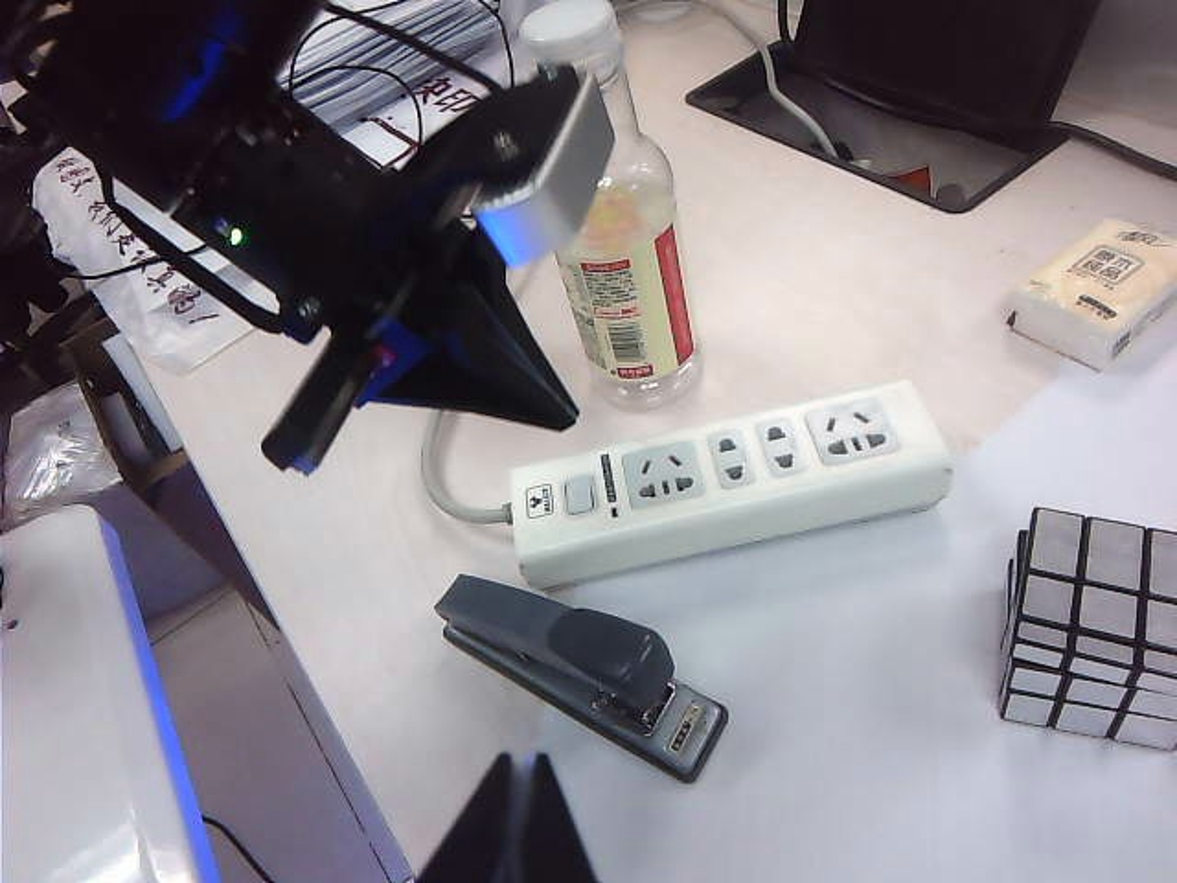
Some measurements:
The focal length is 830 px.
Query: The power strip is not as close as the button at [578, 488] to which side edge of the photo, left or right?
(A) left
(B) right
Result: A
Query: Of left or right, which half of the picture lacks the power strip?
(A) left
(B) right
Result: A
